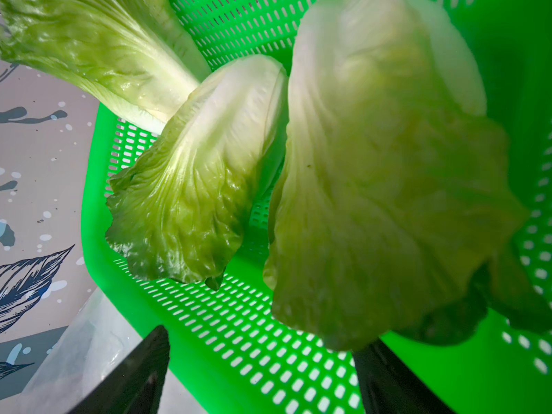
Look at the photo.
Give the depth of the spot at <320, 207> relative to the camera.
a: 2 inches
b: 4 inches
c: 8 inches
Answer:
b
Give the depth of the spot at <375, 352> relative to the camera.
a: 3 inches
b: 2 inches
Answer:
a
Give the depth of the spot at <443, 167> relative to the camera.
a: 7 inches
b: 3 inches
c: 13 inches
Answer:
b
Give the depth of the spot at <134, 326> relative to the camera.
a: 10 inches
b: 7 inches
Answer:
b
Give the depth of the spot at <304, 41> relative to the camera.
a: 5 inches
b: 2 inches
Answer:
a
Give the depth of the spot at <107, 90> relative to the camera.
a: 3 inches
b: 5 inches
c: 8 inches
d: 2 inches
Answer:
c
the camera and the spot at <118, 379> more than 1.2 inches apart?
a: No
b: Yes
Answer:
b
